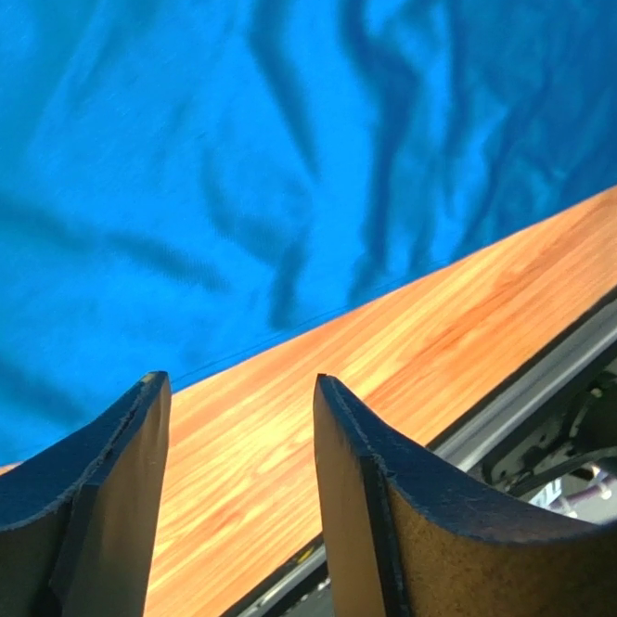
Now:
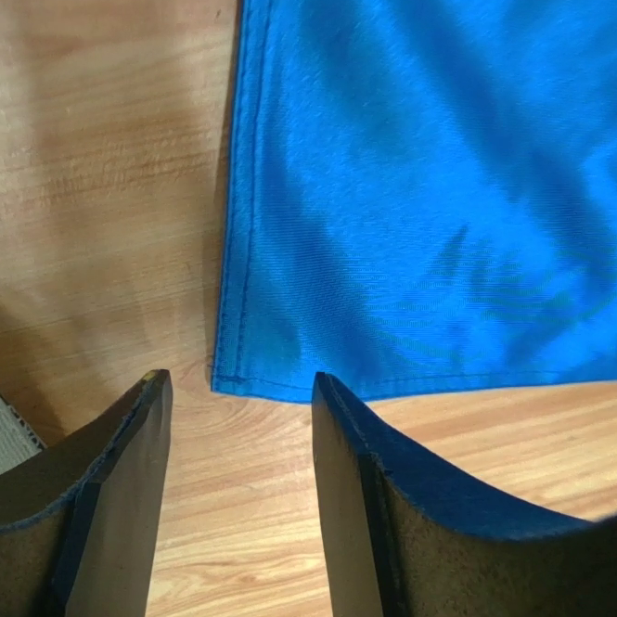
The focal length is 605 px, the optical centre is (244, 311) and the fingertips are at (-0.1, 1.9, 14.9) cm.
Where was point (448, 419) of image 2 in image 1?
[183, 422]
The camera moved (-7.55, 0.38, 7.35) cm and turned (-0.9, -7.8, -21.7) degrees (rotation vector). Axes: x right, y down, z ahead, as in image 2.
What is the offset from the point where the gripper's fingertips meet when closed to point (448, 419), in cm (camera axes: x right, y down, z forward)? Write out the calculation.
In image 1: (183, 422)
Lens distortion: small
Without the rotation = (183, 422) rotated by (0.9, 7.8, 21.7) degrees = (229, 397)
Disparity in x = 229 - 448 = -219 px
Pixels from centre = 229 - 244 = -15 px
Depth = (focal length * move right - pixels from centre * move ahead) / disparity = (605 * (-7.55) - (-15) * 7.35) / (-219) = (-4567.75 - (-110.25)) / (-219) = -4457.5 / (-219) = 20.4 cm
Right of the camera = (x - centre x) * depth / focal length = (448 - 244) * 20.4 / 605 = 6.9 cm
Down from the camera = (y - centre y) * depth / focal length = (419 - 311) * 20.4 / 605 = 3.6 cm
Offset = (right, down, depth) - fingertips = (6.9, 3.6, 20.4) - (-0.1, 1.9, 14.9) = (7.0, 1.7, 5.5) cm
Is that point where the fingertips would close? no
